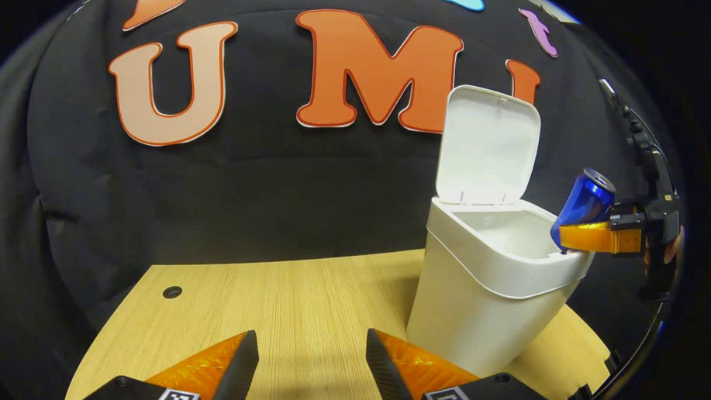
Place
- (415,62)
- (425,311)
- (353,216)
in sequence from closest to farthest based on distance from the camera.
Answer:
(425,311) < (415,62) < (353,216)

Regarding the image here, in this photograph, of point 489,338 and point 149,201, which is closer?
point 489,338

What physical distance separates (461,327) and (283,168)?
44.9 centimetres

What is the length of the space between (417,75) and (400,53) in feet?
0.208

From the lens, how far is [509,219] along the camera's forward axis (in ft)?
1.293

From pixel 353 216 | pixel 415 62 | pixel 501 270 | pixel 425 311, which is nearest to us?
pixel 501 270

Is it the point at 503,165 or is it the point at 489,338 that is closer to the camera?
the point at 489,338

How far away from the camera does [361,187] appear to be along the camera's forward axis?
56.0 centimetres

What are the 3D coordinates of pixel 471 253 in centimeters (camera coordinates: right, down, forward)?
(12.2, 5.8, 23.1)

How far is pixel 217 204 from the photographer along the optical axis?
48.7 centimetres

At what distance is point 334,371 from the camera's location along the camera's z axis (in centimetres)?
29.8

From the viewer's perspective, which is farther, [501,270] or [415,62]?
[415,62]

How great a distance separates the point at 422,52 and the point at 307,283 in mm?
639

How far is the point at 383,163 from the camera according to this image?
54.5 centimetres

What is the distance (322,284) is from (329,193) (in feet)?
0.771

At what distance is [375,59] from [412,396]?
21.41 inches

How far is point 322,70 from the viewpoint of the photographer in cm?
41.9

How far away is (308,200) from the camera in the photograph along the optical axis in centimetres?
54.3

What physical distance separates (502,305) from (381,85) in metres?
0.464

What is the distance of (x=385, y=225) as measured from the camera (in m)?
0.621

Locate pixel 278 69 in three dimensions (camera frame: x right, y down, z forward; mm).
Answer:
(-131, -290, 401)

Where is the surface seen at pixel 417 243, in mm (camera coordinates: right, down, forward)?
(177, 132, 673)

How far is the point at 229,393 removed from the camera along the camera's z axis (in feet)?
0.213
